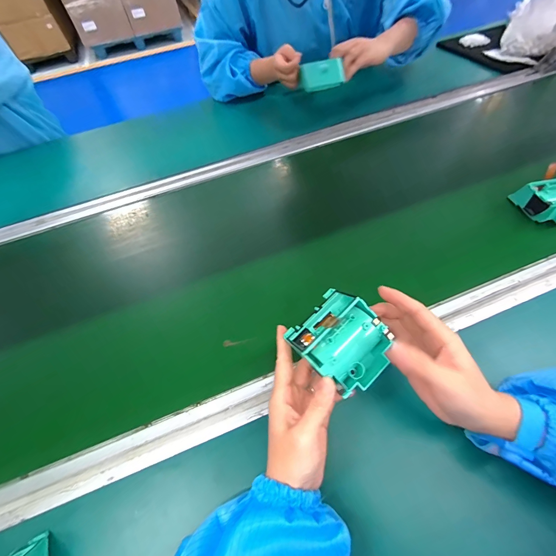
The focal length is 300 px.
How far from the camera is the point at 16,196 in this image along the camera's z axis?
825 mm

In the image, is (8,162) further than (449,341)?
Yes

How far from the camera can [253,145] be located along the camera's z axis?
2.822ft

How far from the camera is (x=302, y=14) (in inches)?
27.10

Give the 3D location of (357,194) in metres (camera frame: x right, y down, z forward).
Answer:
(0.210, -0.220, 0.785)

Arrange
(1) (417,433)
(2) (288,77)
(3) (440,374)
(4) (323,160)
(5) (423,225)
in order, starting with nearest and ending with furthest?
(3) (440,374) → (1) (417,433) → (2) (288,77) → (5) (423,225) → (4) (323,160)

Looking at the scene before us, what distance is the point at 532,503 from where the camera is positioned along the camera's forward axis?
0.901 ft

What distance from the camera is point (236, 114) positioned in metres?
0.81

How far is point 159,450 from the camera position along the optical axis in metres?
0.31

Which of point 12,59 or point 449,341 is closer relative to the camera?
point 449,341

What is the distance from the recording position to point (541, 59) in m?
0.72

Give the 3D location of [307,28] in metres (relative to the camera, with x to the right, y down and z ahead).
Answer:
(0.071, -0.595, 0.710)

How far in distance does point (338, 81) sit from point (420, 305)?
0.54m

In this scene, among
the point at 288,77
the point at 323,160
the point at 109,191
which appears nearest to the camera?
the point at 288,77

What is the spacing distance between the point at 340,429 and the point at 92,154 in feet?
3.62

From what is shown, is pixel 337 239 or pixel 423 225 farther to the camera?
pixel 337 239

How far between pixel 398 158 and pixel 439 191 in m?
0.12

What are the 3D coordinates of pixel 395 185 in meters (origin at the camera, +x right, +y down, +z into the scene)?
(0.281, -0.222, 0.712)

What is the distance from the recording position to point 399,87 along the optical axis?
76.1 cm

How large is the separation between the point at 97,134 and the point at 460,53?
111.0cm

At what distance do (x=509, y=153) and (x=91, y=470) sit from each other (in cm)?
121.8

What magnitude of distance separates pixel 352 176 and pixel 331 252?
216mm

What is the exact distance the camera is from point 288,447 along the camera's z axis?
24.2 cm
